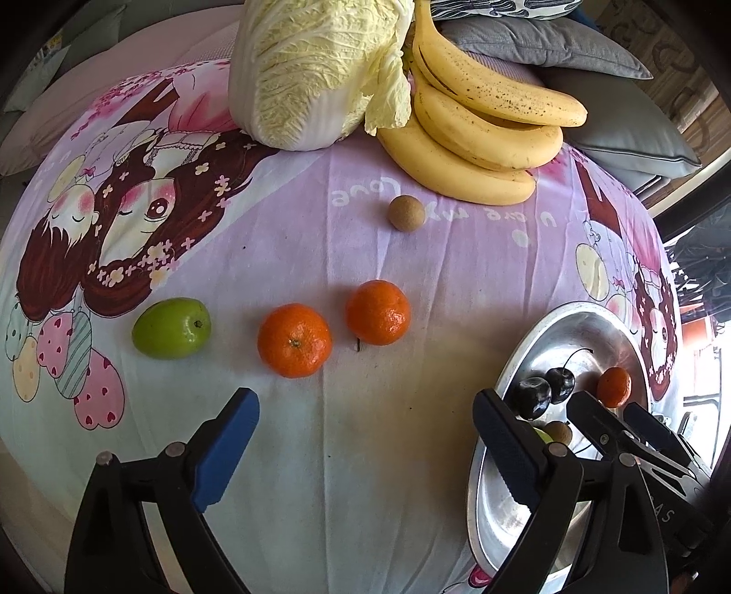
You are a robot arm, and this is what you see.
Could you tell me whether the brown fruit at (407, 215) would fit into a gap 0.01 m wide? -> no
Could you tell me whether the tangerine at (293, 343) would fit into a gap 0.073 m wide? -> yes
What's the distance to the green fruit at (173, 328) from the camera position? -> 0.129 m
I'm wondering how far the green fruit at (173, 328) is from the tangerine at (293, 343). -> 0.071 m
